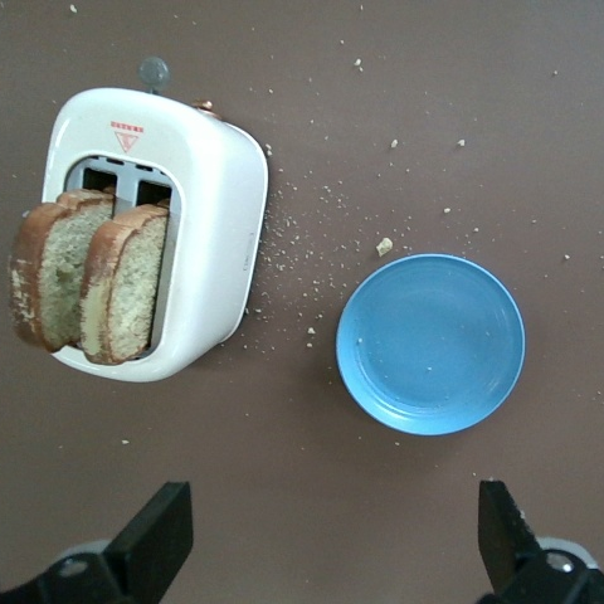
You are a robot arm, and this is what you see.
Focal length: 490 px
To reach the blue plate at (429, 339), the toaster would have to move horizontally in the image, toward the right.
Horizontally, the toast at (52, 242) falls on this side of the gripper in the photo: left
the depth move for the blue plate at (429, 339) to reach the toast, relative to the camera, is closer
